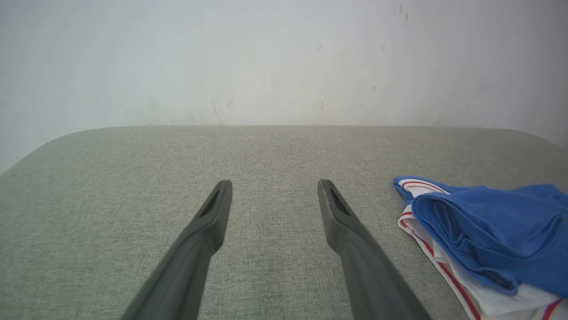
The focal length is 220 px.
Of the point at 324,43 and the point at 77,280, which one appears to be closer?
the point at 77,280

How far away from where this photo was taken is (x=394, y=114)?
1.968ft

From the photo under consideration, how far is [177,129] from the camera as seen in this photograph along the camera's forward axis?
0.397 metres

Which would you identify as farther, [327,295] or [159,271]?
[327,295]

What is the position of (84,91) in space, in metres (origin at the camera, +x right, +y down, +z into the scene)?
(-0.461, -0.145, 0.497)

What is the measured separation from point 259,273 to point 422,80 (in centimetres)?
60.3

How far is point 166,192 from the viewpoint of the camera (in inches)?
9.78

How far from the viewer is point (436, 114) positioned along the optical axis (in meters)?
0.611

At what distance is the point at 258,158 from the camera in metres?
0.311

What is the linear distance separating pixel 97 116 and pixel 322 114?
568 millimetres

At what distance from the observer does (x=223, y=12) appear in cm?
43.7

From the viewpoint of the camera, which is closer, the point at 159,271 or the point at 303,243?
the point at 159,271

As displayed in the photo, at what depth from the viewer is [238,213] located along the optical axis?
0.738 feet

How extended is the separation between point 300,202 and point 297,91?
14.44 inches

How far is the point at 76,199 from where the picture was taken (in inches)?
9.40

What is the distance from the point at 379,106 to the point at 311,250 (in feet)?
1.641

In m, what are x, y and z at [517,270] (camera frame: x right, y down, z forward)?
(0.184, 0.091, 0.159)
